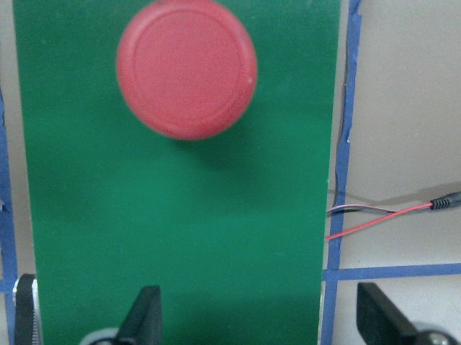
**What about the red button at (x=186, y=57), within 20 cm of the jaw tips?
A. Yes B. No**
A. Yes

